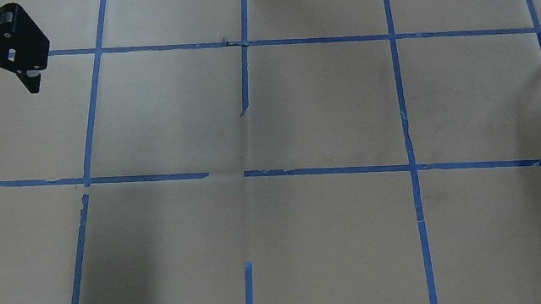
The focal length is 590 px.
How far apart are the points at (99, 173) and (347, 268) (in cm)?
39.4
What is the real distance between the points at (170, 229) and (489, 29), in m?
0.61
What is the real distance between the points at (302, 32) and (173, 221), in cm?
38.9
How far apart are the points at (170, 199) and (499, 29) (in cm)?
59.8
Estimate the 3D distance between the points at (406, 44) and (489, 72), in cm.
13.6
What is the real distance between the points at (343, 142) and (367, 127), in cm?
4.6
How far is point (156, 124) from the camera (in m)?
0.93
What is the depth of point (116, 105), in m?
0.95
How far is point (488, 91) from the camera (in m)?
0.92
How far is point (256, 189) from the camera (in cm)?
87.1
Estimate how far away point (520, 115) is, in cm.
90.0
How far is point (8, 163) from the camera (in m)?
0.91
